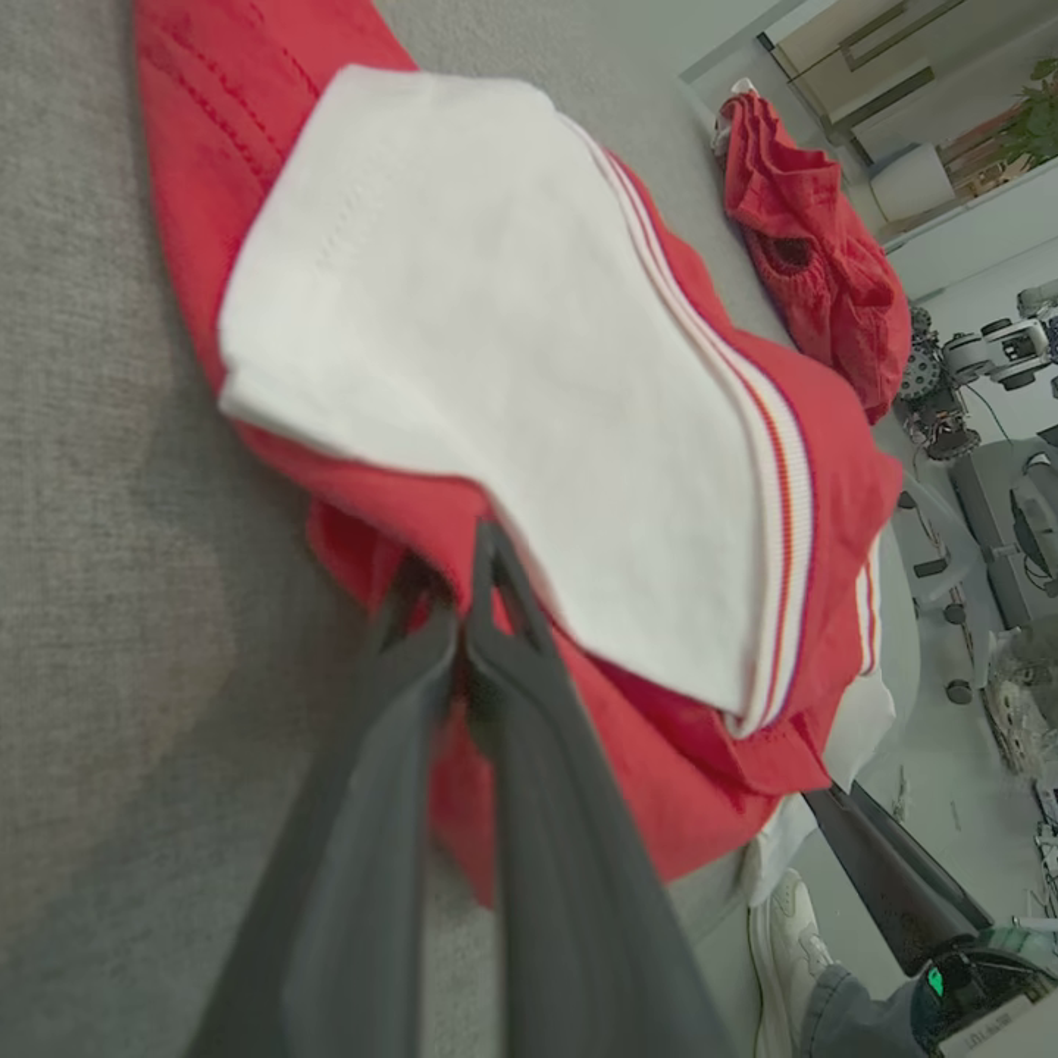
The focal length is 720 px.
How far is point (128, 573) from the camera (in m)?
0.098
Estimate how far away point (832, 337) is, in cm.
37.7
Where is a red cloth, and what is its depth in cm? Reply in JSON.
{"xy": [823, 266], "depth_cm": 35.3}
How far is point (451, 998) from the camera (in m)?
0.138
